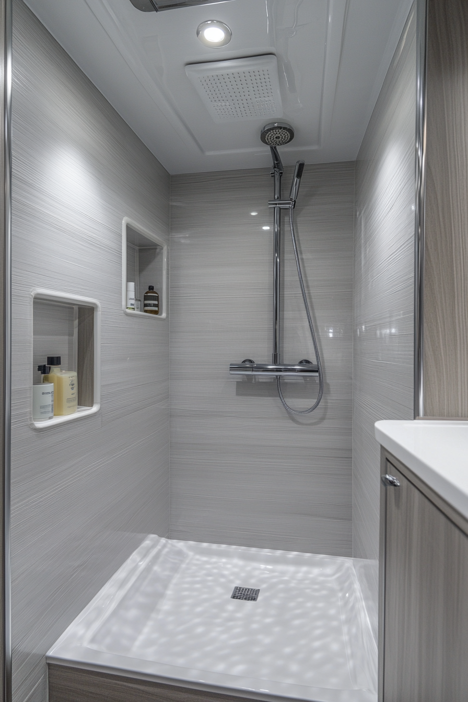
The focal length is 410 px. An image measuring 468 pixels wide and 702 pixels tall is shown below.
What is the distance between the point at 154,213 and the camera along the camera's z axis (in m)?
2.00

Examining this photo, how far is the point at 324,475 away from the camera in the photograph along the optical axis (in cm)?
206

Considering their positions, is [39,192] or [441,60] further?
[39,192]

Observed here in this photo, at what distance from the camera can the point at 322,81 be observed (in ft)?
4.66

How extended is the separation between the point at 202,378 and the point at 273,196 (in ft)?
3.32

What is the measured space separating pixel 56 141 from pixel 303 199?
1255 millimetres

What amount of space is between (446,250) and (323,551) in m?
1.69

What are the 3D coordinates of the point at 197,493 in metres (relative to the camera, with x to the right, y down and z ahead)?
(-0.20, 0.77, 2.19)

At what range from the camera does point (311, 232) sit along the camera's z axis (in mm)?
2084

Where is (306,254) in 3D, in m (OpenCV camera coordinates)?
(0.37, -0.50, 2.09)

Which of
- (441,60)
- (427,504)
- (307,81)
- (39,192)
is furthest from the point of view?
(307,81)

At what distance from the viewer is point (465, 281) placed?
3.04ft

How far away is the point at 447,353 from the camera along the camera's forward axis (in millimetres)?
933

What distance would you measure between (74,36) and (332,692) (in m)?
2.06

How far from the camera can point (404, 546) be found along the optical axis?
0.64 metres

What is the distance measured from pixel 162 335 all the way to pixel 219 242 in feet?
1.92

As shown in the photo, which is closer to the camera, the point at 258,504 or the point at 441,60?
the point at 441,60

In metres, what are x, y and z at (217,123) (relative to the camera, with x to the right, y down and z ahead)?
(-0.07, -0.95, 1.69)

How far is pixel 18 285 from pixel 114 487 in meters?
0.88

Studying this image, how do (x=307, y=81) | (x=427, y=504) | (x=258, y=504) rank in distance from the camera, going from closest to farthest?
1. (x=427, y=504)
2. (x=307, y=81)
3. (x=258, y=504)

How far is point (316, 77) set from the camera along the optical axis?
1.40 m

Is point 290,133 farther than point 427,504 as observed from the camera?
Yes

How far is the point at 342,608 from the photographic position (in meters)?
1.63
